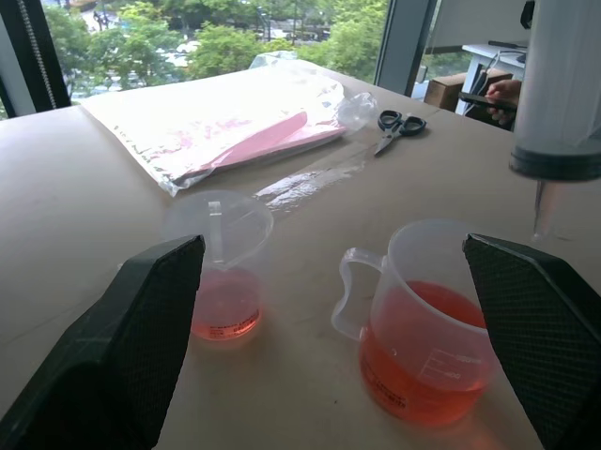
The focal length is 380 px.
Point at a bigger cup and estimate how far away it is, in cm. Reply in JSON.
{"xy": [428, 363], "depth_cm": 19.4}
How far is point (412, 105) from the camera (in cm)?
72.6
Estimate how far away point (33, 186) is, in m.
0.405
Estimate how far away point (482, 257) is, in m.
0.094
